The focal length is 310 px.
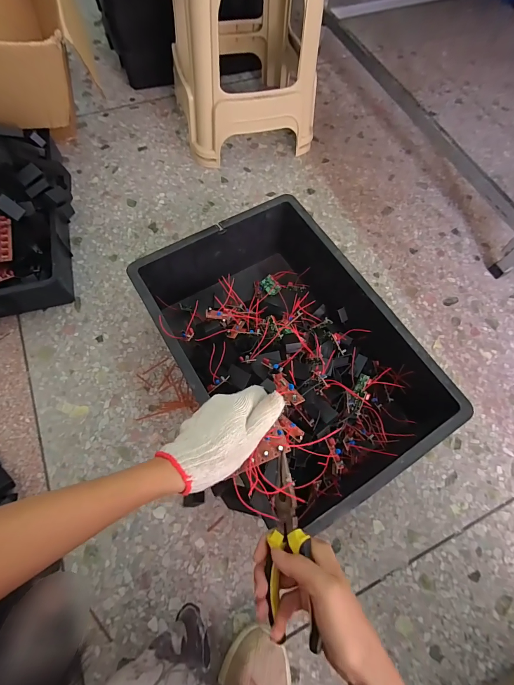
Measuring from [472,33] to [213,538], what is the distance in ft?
6.949

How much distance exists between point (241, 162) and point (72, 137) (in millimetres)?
516

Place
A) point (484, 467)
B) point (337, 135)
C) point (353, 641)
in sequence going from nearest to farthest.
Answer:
point (353, 641) → point (484, 467) → point (337, 135)

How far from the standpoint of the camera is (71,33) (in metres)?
0.645

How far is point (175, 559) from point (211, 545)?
6.3 centimetres

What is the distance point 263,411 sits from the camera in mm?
336

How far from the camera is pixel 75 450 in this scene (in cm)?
58.6

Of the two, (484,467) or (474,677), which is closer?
(474,677)

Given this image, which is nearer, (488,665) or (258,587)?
(258,587)

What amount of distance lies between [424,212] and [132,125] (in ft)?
2.993

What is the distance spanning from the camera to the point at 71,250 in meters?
0.765

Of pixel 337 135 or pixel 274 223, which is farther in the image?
pixel 337 135

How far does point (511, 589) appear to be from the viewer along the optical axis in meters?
0.536

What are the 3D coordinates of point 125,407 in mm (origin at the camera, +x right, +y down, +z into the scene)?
(-266, 131, 624)

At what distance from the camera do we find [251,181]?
0.890 metres

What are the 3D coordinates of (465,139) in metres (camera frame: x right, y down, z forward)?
(0.686, -0.667, 1.025)

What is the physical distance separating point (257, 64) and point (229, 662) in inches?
62.57

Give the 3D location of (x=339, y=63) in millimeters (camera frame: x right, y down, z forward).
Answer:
(300, -1016, 1131)

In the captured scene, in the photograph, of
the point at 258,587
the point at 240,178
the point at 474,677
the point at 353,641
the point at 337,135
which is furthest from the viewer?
the point at 337,135

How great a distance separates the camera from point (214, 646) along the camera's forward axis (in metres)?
0.486

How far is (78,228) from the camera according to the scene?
2.602 ft

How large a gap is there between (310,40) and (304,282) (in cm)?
55.8

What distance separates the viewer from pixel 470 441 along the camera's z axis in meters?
0.630
